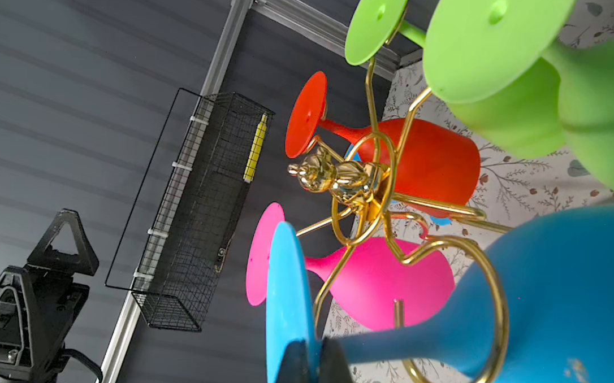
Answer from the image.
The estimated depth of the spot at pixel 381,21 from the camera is 24.1 centimeters.
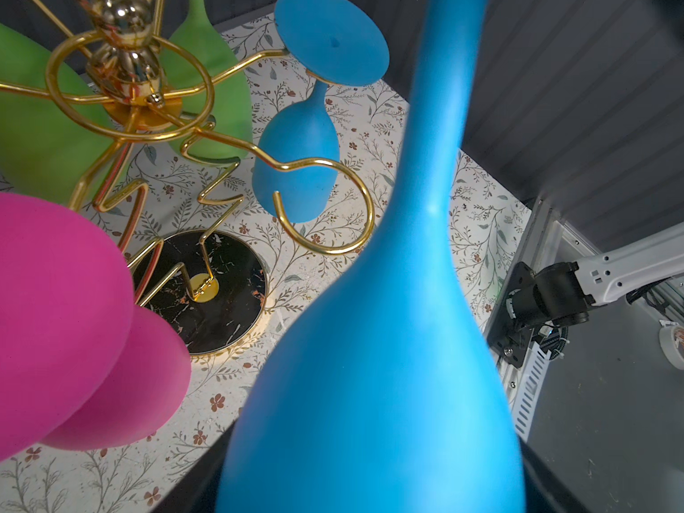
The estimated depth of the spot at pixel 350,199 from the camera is 53.3 centimeters.
